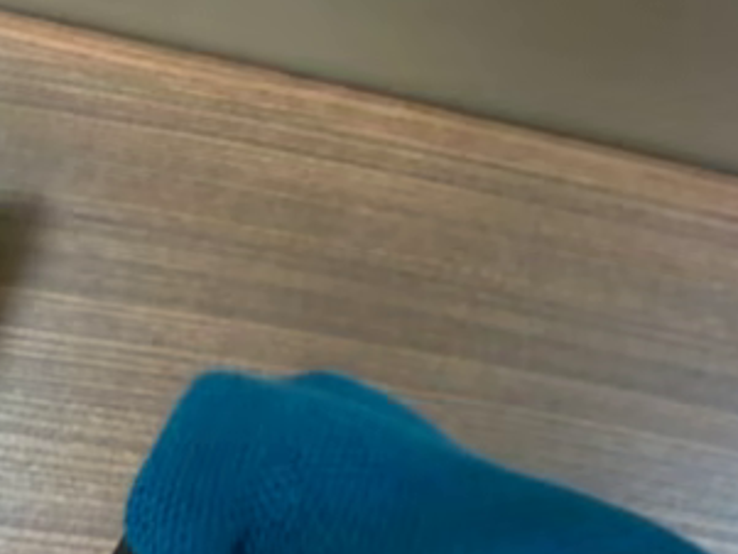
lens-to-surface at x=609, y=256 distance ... 12.4 inches
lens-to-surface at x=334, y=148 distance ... 11.7 inches
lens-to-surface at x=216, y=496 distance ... 3.3 inches
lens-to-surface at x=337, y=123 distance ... 11.8 inches
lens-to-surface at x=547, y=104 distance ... 12.2 inches
